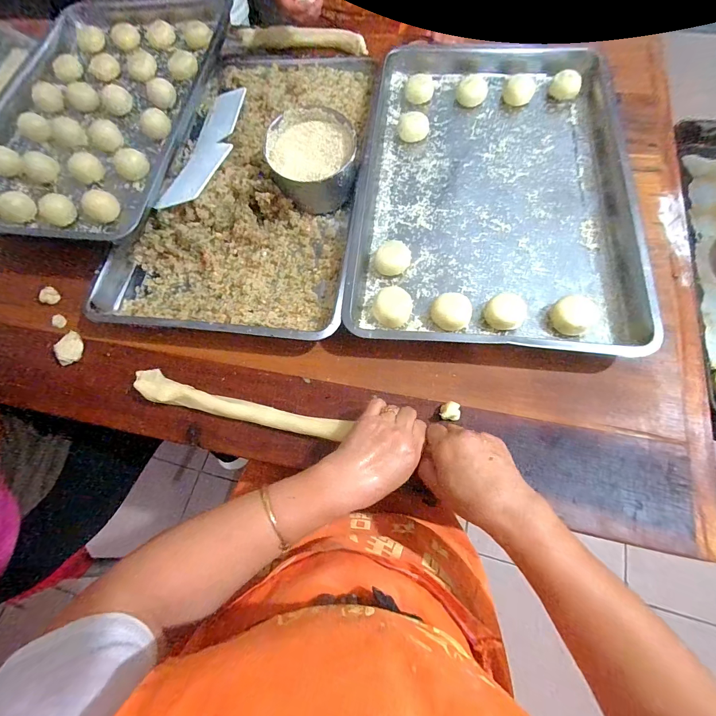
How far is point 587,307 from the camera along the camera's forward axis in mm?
465

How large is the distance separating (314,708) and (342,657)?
34mm

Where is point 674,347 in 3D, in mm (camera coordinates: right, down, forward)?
(414, -14, 466)

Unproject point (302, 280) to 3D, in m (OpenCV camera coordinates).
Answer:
(-0.085, -0.118, 0.544)

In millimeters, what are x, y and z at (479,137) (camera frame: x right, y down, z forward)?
(214, -387, 625)

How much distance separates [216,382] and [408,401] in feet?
0.920

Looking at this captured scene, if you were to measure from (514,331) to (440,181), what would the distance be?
290 millimetres

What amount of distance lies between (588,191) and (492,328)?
0.968ft

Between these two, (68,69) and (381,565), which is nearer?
(381,565)

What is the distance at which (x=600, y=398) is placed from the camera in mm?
462

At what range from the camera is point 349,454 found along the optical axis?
1.213 ft

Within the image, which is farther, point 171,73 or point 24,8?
point 24,8

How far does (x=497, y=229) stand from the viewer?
0.554 m

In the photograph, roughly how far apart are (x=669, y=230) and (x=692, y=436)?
30.9 centimetres

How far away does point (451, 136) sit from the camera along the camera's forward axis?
2.066 ft

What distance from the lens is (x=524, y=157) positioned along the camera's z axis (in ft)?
1.974

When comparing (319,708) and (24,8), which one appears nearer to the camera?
(319,708)

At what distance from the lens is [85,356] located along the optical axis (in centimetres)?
53.6

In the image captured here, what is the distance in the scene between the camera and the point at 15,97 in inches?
26.65

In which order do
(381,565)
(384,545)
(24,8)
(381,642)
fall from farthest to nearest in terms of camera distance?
(24,8) > (384,545) > (381,565) > (381,642)

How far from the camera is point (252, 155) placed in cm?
60.0

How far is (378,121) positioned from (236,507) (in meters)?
0.628

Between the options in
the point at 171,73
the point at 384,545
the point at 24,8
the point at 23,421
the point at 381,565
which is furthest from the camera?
the point at 24,8
